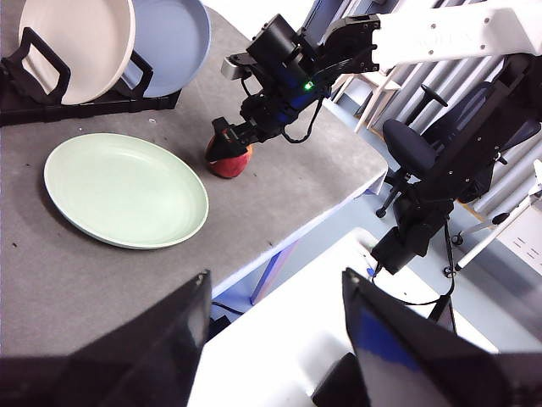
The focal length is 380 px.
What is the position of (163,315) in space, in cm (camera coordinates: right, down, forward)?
(-2.8, 2.8, 9.6)

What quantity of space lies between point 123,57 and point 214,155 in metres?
0.182

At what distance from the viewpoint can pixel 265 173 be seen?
716mm

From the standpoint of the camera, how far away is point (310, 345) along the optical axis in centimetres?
48.7

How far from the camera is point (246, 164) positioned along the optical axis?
2.102 ft

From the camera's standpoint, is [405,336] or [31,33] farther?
[31,33]

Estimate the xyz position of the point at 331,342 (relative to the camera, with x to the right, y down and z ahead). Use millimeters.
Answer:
(72, 182, 509)

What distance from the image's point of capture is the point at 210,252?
50.8 centimetres

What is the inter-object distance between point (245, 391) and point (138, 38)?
0.580 meters

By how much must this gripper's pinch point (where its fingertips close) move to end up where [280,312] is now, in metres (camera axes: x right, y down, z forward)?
(0.004, 0.112, 0.378)

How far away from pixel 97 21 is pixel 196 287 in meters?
0.560

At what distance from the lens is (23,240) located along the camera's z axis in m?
0.393

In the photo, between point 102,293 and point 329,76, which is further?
point 329,76

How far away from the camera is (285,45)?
471mm

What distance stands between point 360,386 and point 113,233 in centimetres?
32.7

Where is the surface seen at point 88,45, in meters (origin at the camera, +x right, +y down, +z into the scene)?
(-0.267, -0.225, 0.548)

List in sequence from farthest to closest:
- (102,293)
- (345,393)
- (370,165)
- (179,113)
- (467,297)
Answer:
(467,297)
(370,165)
(179,113)
(345,393)
(102,293)

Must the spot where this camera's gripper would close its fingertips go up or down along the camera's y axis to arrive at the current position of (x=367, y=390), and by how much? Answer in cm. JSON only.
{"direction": "down", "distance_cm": 2.3}

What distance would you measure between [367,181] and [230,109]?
1.199 ft

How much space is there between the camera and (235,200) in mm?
613

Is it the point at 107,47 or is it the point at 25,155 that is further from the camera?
the point at 107,47

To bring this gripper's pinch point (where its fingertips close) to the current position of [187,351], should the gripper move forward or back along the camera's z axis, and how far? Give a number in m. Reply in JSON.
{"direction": "back", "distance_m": 0.018}

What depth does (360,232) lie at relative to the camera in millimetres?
732

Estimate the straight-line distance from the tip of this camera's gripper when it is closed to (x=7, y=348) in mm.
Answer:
314

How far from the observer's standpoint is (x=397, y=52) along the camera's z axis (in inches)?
18.90

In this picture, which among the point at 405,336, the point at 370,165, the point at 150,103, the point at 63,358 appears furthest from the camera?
the point at 370,165

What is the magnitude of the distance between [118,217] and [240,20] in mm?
1145
